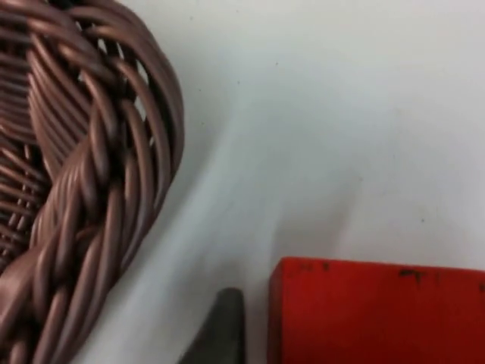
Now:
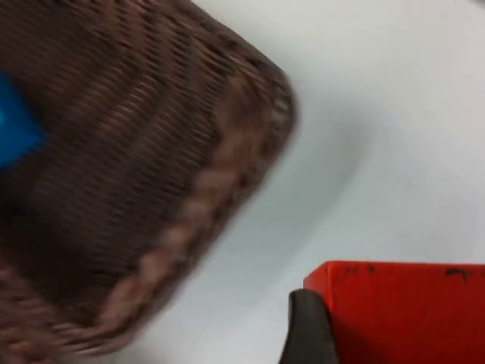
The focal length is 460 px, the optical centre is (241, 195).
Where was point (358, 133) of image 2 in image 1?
[329, 147]
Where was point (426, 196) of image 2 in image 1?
[480, 249]
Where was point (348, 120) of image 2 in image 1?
[308, 124]
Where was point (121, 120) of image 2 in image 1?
out of view
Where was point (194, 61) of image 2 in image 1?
out of view
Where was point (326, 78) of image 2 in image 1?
[255, 54]
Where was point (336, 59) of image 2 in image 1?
[270, 19]
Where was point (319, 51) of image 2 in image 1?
[236, 10]
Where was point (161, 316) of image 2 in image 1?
out of view
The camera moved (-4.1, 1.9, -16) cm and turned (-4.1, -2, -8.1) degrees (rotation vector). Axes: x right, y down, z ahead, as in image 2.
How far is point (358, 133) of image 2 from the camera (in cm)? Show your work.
In image 1: (329, 147)
Lens distortion: small
Corrected for the turn = (329, 147) rotated by (4.1, 2, 8.1) degrees = (355, 127)
Parallax in y = 127 - 133 = -6 px, too small to triangulate
Estimated depth ≈ 33.0 cm
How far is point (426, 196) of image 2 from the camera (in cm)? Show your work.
In image 1: (480, 249)
Lens distortion: small
Corrected for the turn = (480, 249) rotated by (4.1, 2, 8.1) degrees = (491, 251)
Parallax in x = 491 - 426 = 65 px
Pixels from centre = 491 - 241 = 250 px
Depth = (focal length · move right - pixels from centre · move ahead) / parallax = (460 · (-4.1) - 250 · (-16)) / 65 = (-1886 - (-4000)) / 65 = 2114 / 65 = 32.5 cm
